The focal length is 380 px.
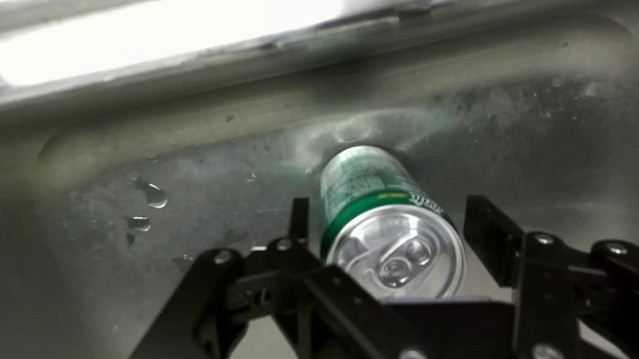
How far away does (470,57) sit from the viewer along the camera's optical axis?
219mm

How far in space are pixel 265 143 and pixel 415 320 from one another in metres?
0.164

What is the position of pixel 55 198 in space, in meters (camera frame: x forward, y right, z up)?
(0.228, -0.160, -0.011)

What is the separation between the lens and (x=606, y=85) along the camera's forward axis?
225mm

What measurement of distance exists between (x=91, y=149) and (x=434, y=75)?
8.24 inches

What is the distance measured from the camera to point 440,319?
0.089 m

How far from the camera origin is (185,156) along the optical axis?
23.4 centimetres

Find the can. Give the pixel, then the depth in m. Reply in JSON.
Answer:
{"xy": [367, 184], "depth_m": 0.162}

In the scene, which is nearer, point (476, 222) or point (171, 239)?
point (476, 222)

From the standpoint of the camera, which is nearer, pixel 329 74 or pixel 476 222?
pixel 476 222

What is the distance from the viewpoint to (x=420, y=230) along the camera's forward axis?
14.0 centimetres

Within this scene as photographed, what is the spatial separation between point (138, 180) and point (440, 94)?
0.194 meters

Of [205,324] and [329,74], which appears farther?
[329,74]

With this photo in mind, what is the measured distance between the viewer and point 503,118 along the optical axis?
232 millimetres

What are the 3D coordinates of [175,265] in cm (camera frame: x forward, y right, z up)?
(25.3, -9.6, -5.7)

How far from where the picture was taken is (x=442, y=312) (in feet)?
0.300

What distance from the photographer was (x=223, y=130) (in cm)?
23.0

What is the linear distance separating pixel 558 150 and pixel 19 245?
320 mm
